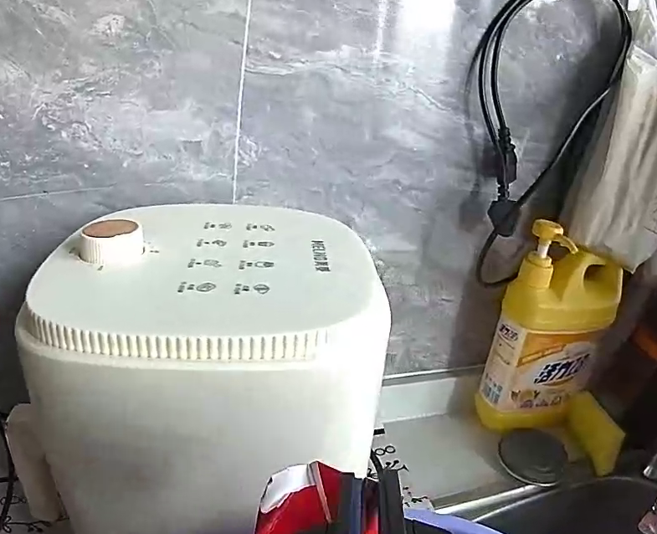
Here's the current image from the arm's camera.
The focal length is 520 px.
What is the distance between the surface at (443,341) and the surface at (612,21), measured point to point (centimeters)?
40.8
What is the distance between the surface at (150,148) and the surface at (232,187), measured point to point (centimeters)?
7.6
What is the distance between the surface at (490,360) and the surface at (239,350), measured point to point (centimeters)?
39.1
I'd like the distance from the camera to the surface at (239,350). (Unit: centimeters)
20.8
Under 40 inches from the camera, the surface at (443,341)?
Yes
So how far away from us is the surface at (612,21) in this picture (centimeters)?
44.7
